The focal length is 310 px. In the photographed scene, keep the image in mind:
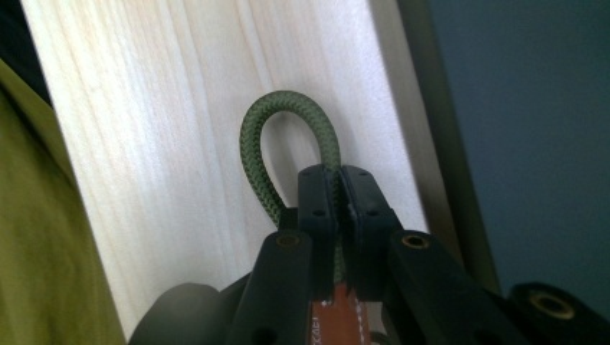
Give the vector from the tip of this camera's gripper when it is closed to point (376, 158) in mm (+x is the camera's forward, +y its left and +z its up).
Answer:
(1, -17, 11)

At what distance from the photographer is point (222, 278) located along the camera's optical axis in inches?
4.84

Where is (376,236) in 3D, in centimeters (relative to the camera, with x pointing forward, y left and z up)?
(7.4, -1.7, -1.5)

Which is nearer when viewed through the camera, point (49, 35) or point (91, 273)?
point (49, 35)

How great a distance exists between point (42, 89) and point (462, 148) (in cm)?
24.8

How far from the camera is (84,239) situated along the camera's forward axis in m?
0.188

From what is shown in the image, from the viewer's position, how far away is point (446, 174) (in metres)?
0.112

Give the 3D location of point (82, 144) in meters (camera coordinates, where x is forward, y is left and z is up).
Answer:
(0.123, 0.088, 0.011)

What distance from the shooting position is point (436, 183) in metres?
0.112

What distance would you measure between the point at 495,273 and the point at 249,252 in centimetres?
9.1

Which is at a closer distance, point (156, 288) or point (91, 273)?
point (156, 288)

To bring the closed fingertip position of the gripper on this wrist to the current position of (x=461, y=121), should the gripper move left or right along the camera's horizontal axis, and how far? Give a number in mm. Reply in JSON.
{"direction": "right", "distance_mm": 46}

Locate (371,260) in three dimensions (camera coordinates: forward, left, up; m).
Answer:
(0.076, -0.016, -0.022)

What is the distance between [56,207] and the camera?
0.181 m

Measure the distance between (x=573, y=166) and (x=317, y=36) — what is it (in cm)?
9.9

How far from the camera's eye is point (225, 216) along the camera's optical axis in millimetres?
121

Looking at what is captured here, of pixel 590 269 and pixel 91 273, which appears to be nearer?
pixel 590 269

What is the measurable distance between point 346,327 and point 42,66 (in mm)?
146

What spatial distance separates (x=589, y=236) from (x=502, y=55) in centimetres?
7.0

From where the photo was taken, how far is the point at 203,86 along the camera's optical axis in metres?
0.117

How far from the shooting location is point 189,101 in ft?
0.387

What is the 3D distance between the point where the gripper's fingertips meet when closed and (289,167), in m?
0.016

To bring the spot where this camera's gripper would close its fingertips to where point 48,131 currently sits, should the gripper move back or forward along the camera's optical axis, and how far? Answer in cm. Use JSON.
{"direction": "forward", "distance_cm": 9.0}

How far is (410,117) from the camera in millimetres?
111

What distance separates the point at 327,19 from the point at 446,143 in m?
0.061
